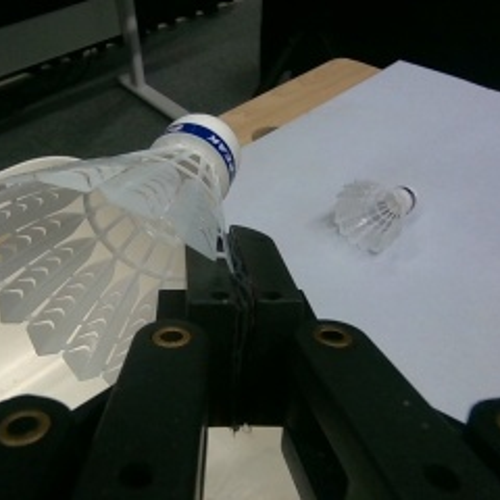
Prompt: How wide does the hand have to open to take the white plastic shuttlecock at <376, 205>? Answer in a sentence.
Response: To fit around the white plastic shuttlecock at <376, 205>, the fingers should spread 6.4 cm.

Prompt: distance from camera to the white plastic shuttlecock at <376, 205>? Answer in a sentence.
Response: The camera's distance to the white plastic shuttlecock at <376, 205> comes out to 40.0 cm.

